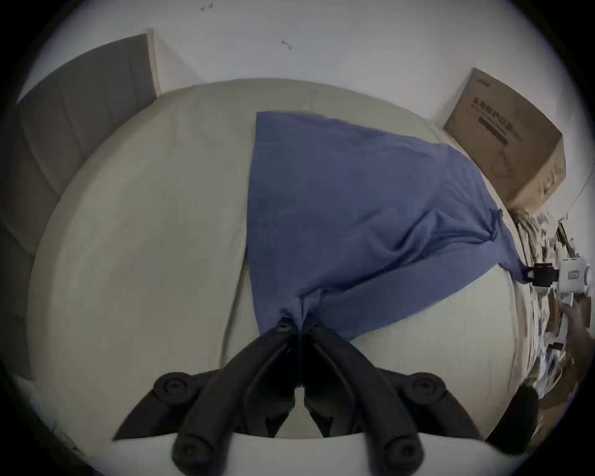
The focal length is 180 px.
Q: I need to know: is the spot at pixel [223, 292] nearer the camera than the spot at pixel [198, 97] is?
A) Yes
B) No
A: A
Q: Along the viewing direction, how far away is the spot at pixel [150, 244]?
A) 135 mm
B) 78 mm
C) 236 mm
A: A
Q: Looking at this photo, what's the depth of the spot at pixel [327, 183]?
A) 204 mm
B) 330 mm
A: A
Q: What's the depth of the spot at pixel [244, 196] in this frame?
A) 278 mm
B) 178 mm
C) 114 mm
A: B
Q: Need depth of the spot at pixel [340, 187] from the camera.
A) 203 mm
B) 578 mm
C) 343 mm
D) 974 mm
A: A
Q: the camera and the spot at pixel [338, 144] less than 100 mm apart?
A) No
B) Yes
A: A
Q: Roughly how far is the spot at pixel [223, 292] from the spot at pixel [327, 183] in the actual scene?
A) 351 mm
B) 164 mm
C) 752 mm
D) 1611 mm
A: B
